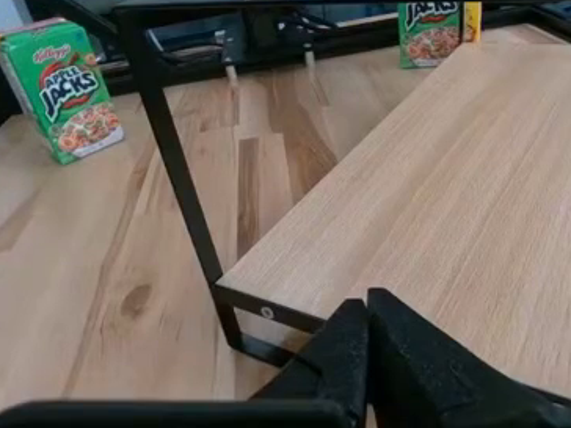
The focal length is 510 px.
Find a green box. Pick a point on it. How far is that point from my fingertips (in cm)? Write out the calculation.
Where the fingertips would meet: pixel (367, 308), depth ≈ 10.9 cm
Green box: pixel (46, 55), depth ≈ 48.5 cm
Ahead = object depth - fingertip depth = 48.5 - 10.9 = 37.6 cm
Right of the fingertips ≈ -27.2 cm
Down from the fingertips ≈ -17.8 cm
Total distance = √(ahead² + right² + down²) = √(37.6² + (-27.2)² + (-17.8)²) = 49.7 cm
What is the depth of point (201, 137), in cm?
53.7
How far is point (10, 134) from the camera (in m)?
0.633
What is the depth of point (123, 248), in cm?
38.3
